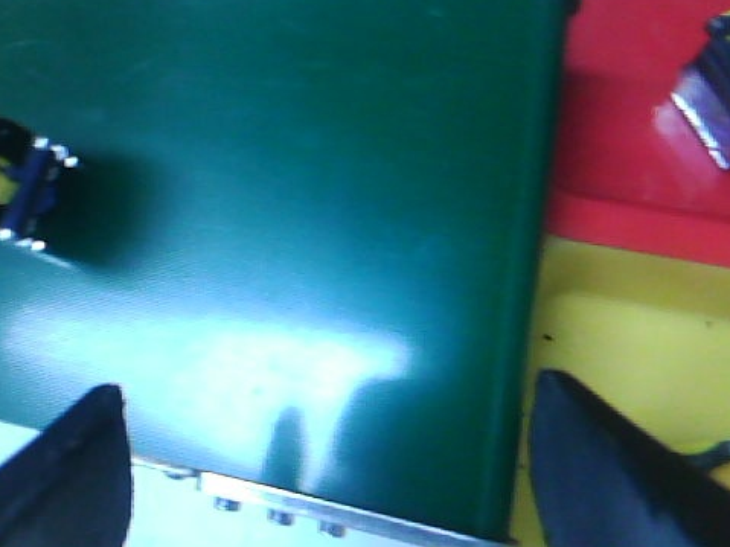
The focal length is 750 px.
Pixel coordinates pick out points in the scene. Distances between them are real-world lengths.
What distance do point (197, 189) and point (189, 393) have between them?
0.06 metres

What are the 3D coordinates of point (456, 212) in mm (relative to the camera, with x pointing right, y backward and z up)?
(24, -200, 16)

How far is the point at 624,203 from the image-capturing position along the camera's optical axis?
236 mm

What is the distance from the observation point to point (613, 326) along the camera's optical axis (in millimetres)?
258

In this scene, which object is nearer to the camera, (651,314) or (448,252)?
(448,252)

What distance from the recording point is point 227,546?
0.847ft

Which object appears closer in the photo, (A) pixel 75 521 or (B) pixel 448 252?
(A) pixel 75 521

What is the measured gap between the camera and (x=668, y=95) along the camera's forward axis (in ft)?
0.89

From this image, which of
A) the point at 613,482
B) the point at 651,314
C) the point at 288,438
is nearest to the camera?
the point at 613,482

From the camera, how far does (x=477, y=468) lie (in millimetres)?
188

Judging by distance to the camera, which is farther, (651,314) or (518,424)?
(651,314)

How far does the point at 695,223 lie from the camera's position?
0.23 m

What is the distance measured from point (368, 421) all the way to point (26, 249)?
10.6 cm

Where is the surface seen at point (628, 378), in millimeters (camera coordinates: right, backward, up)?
(86, -255, -34)

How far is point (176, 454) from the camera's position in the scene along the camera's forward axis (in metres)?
0.19

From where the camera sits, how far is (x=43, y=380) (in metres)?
0.20

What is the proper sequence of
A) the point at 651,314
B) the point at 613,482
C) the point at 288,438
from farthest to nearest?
the point at 651,314
the point at 288,438
the point at 613,482

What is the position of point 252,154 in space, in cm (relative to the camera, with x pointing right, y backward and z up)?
(-3.1, -20.6, 3.3)

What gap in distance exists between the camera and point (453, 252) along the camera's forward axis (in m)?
0.20

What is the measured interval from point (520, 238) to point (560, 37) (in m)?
0.06

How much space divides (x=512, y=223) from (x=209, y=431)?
0.10m

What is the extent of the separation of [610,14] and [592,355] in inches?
4.92

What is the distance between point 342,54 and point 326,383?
0.300 feet
